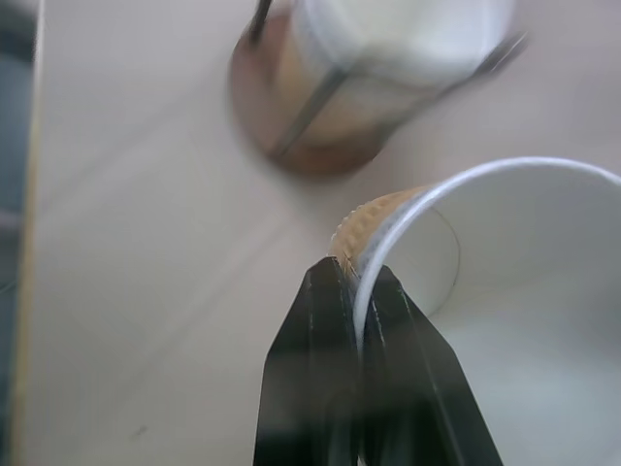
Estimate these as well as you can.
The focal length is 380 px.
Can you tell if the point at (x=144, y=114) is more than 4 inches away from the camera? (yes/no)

Yes.

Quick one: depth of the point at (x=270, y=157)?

9.0 inches.

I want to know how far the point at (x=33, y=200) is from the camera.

7.7 inches.

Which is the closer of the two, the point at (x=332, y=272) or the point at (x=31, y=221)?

The point at (x=332, y=272).

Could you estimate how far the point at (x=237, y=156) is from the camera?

8.8 inches.

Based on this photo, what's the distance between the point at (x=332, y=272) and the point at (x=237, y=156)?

6.4 inches.

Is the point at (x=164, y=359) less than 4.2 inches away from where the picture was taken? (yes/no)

No.

